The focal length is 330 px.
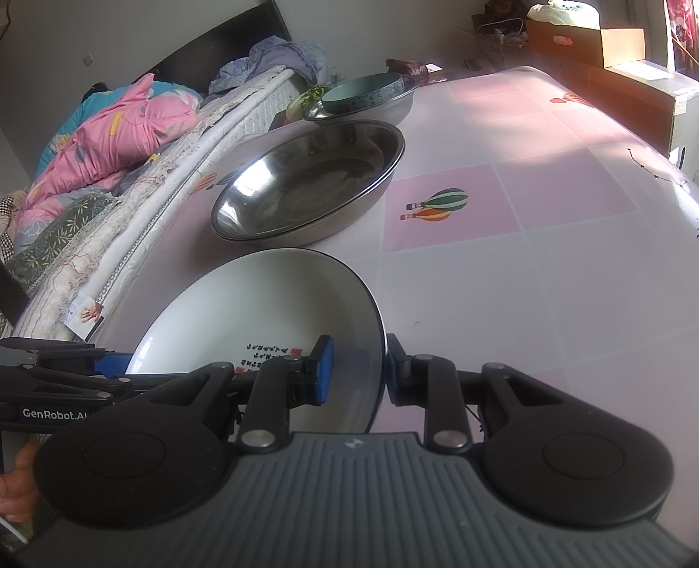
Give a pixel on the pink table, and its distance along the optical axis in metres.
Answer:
(524, 284), 0.172 metres

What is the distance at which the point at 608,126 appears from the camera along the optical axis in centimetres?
25.0

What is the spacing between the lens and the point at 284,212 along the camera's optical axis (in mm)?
315

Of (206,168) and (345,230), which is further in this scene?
(206,168)

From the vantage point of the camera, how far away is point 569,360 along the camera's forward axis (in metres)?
0.131

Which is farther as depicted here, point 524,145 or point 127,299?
point 127,299

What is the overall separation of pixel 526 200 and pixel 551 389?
187 mm

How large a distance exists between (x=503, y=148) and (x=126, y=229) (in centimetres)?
56.0

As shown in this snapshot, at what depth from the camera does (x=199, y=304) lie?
20.0cm

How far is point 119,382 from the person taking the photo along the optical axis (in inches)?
5.33

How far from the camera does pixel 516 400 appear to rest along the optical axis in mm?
66

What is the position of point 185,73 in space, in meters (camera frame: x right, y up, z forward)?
(-1.040, 1.200, 1.563)

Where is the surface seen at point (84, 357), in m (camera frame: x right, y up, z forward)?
(-0.190, -0.063, 0.165)

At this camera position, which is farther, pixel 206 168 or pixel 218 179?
pixel 206 168

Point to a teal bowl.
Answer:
[362, 91]

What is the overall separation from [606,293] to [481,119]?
0.268 metres

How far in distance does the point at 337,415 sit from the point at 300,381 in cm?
4.3

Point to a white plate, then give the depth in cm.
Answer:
(261, 306), 19.4 cm

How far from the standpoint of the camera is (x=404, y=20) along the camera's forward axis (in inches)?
54.03

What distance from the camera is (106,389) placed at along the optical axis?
0.413 feet

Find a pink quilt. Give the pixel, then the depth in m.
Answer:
(109,130), 0.654 m
